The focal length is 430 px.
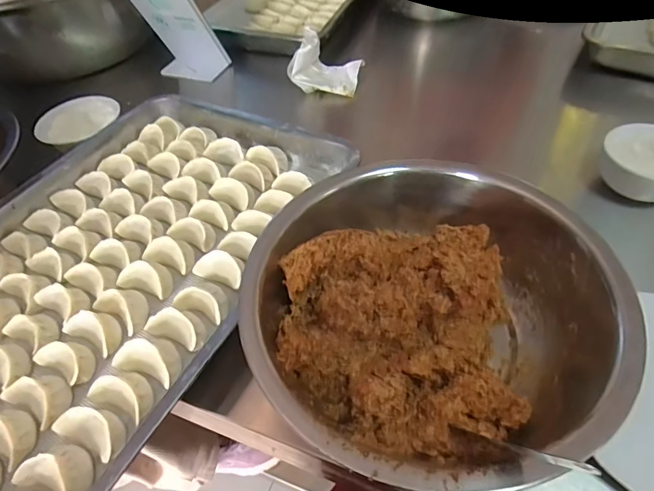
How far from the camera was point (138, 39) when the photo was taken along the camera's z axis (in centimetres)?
79.7

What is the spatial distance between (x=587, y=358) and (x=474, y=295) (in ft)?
0.306

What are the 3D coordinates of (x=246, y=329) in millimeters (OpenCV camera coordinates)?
(-59, 62, 318)

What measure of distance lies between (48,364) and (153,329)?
0.097 metres

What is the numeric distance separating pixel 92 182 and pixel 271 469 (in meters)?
0.551

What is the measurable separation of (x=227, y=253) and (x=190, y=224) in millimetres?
65

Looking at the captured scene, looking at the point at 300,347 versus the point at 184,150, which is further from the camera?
the point at 184,150

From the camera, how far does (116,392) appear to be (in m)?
0.362

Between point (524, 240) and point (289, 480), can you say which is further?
point (289, 480)

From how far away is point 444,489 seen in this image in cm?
23.9

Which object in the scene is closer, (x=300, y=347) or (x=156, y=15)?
(x=300, y=347)

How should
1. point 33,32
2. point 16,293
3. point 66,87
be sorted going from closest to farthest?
point 16,293, point 33,32, point 66,87

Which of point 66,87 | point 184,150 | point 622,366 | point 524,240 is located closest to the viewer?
point 622,366

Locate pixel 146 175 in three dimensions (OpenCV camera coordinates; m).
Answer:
(-0.222, -0.086, 0.531)

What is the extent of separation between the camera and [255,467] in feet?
2.425

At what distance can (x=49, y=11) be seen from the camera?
0.666 metres

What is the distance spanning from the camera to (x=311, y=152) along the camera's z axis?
1.772 feet

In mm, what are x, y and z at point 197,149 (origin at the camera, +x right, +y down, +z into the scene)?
(-175, -129, 582)

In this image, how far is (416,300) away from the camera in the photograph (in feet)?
1.091

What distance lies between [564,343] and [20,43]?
0.857m

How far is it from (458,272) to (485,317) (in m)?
0.068

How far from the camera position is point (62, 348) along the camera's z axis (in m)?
0.387

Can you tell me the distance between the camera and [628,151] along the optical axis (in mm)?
475
